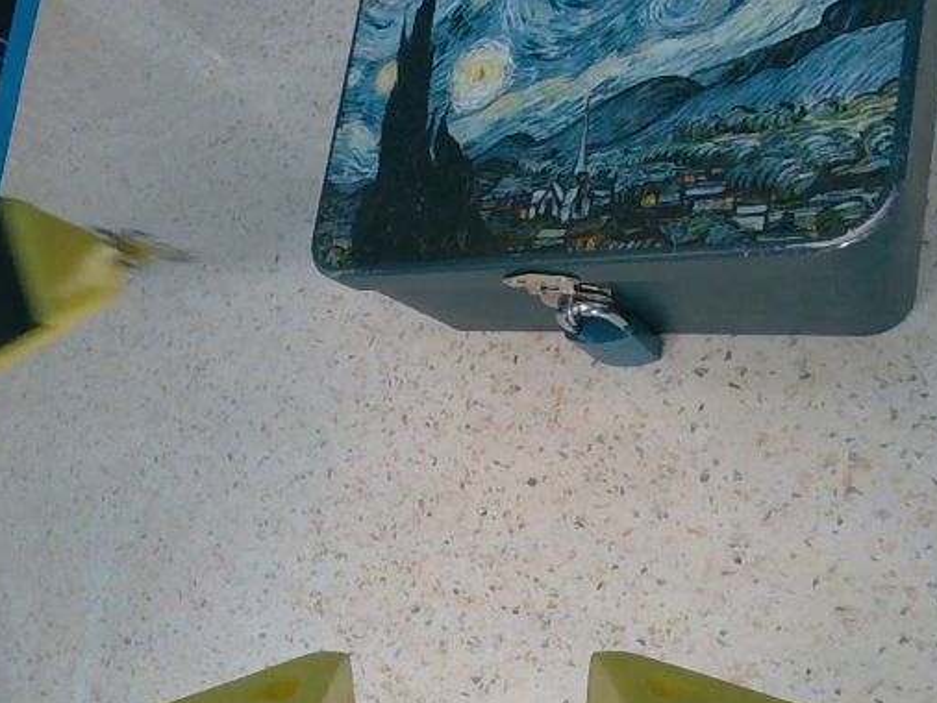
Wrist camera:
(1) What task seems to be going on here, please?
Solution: Possibly unlocking a box
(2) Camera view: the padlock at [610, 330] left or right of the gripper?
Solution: right
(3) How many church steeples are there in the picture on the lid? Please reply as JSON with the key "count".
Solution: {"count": 1}
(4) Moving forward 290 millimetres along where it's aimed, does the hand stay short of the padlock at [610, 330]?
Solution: no
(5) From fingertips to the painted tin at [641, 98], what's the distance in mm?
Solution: 152 millimetres
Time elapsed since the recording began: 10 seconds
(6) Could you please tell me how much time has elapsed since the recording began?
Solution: 10 seconds
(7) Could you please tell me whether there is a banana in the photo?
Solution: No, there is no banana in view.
